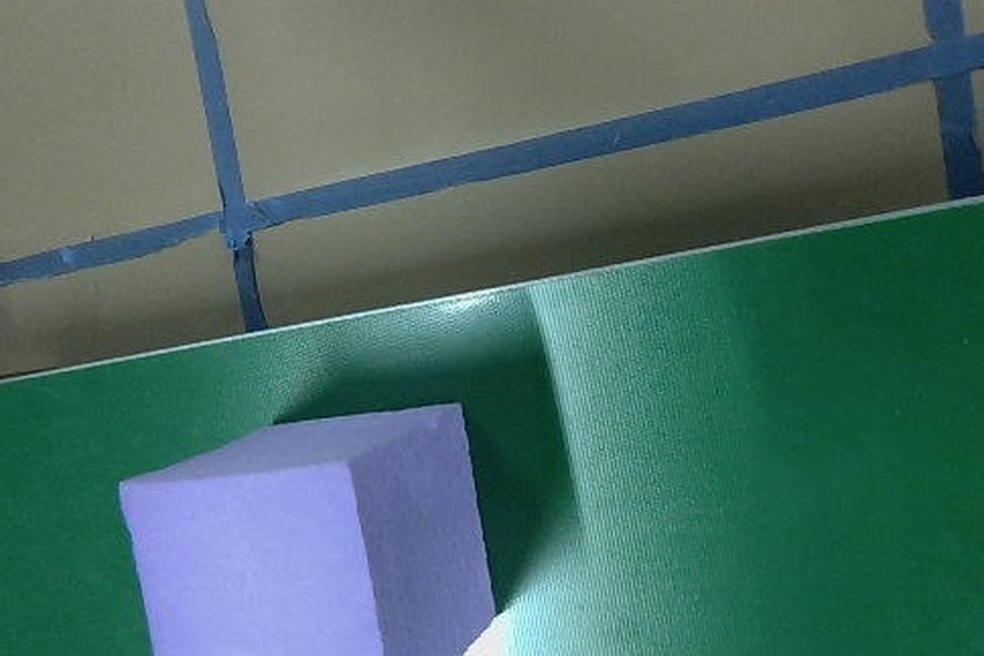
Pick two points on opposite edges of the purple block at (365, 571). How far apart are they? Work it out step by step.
Real span ~ 8.1 cm
Endpoints: (146, 607), (483, 553)
Span in pixels = sqrt((483 - 146)**2 + (607 - 553)**2) = 341 px
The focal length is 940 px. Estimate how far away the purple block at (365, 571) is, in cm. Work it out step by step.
Distance = focal length * real span / span in pixels = 940 * 8.1 / 341 = 22.3 cm
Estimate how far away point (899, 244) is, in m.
0.215
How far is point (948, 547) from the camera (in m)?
0.220
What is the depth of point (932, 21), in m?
0.270
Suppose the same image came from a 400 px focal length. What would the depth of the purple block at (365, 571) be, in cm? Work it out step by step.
Distance = focal length * real span / span in pixels = 400 * 8.1 / 341 = 9.5 cm
